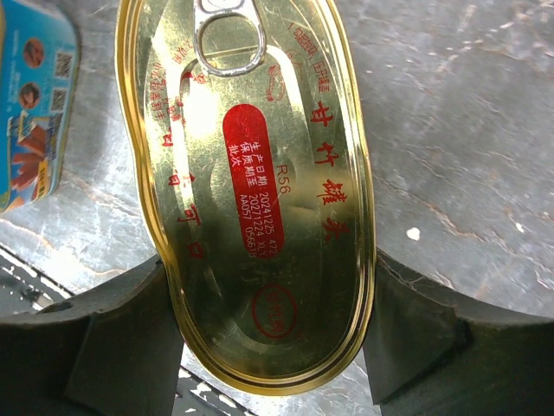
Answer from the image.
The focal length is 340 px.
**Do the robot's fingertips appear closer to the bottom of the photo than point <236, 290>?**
No.

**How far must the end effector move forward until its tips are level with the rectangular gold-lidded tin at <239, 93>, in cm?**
About 1.1 cm.

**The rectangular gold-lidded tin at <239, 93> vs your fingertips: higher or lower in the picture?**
In the picture, the rectangular gold-lidded tin at <239, 93> appears higher than the fingertips.

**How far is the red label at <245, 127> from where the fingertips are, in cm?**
Looks like 6.2 cm.

